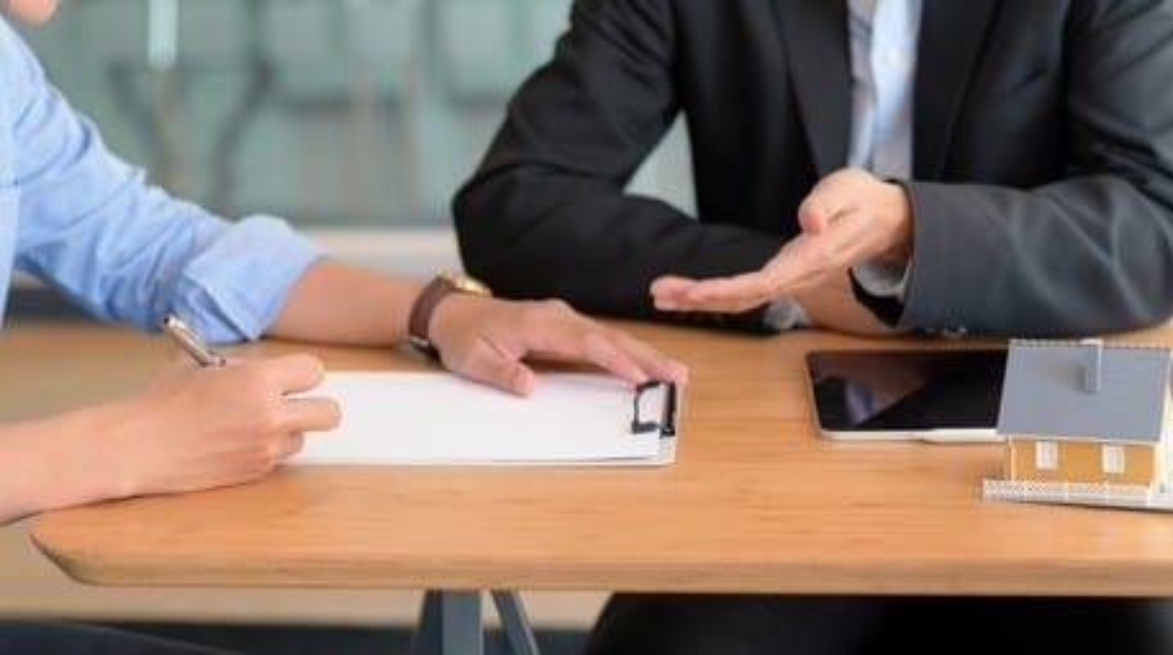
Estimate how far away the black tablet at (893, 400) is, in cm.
219.2
